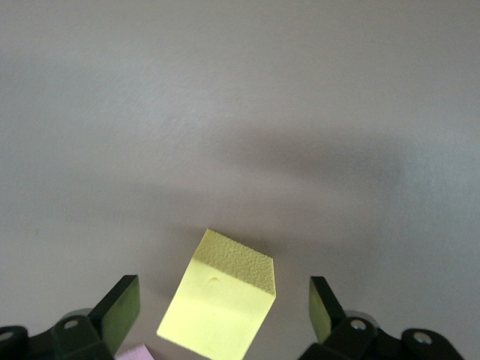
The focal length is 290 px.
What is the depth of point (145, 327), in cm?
26.4
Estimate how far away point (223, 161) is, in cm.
23.5
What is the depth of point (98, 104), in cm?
23.2
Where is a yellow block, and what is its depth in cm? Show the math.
Location: (226, 294)
Edge pixels: (181, 280), (263, 320)
Apparent size = √((263 − 181)² + (320 − 280)²) = 91 px
Physical size ≈ 5.9 cm
Distance = focal length × physical size / apparent size = 290 × 5.9 / 91 = 18.8 cm
